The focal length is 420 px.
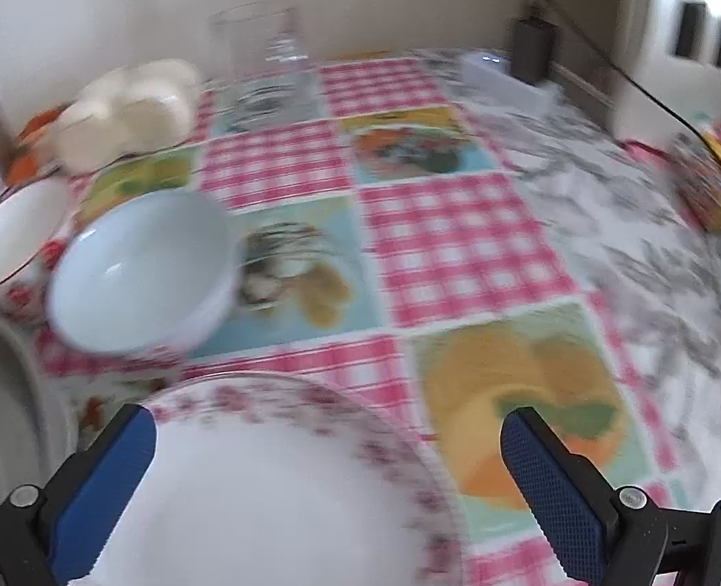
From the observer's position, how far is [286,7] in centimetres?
45.6

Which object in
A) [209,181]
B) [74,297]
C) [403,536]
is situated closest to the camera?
[403,536]

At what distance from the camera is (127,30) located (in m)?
0.416

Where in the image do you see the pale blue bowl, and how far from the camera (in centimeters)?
(140,274), 22.3 centimeters

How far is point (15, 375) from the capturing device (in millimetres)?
162

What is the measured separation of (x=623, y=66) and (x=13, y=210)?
0.581 m

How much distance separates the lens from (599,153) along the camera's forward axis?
1.109 ft

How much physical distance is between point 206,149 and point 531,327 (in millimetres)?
315

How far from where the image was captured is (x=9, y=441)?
15.5 centimetres

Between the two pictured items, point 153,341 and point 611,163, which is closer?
point 153,341

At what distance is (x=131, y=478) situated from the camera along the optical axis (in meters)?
0.083

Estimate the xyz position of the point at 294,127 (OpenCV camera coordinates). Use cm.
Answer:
(-6.1, -15.8, 37.2)

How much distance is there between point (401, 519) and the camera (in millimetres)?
159

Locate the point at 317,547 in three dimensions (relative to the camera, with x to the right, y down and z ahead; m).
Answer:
(-0.017, 0.112, 0.158)

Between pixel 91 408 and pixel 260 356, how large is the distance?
10.8cm

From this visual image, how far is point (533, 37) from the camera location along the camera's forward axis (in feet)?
1.070

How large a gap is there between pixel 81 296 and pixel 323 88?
0.342 metres

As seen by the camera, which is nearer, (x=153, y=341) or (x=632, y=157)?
(x=153, y=341)

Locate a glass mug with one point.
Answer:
(260, 57)
